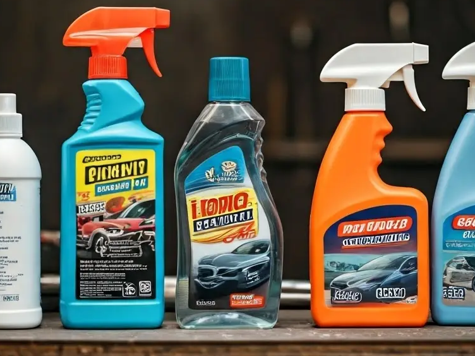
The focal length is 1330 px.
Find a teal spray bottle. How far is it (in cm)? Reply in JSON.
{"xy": [112, 183], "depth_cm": 113.6}
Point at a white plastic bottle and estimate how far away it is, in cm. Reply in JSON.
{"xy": [4, 224], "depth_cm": 113.6}
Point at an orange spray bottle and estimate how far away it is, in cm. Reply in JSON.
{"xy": [366, 205], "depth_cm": 115.2}
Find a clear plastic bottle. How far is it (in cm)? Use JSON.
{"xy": [226, 213], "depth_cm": 114.4}
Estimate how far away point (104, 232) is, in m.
1.133
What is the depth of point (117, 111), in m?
1.150
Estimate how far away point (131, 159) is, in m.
1.139
